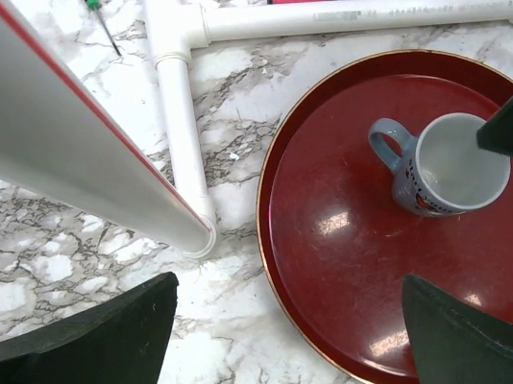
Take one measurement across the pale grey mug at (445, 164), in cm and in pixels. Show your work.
Physical size: about 8.8 cm
Opposite edges: (389, 168), (509, 160)
Size in pixels = sqrt((509 - 389)^2 + (168 - 160)^2) = 120 px
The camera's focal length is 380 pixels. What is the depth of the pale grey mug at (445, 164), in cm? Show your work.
Depth = focal length * physical size / size in pixels = 380 * 8.8 / 120 = 27.9 cm
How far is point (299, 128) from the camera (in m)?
0.34
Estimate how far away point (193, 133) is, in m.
0.31
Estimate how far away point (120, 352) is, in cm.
10.3
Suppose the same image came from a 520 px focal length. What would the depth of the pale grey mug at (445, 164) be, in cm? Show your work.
Depth = focal length * physical size / size in pixels = 520 * 8.8 / 120 = 38.1 cm
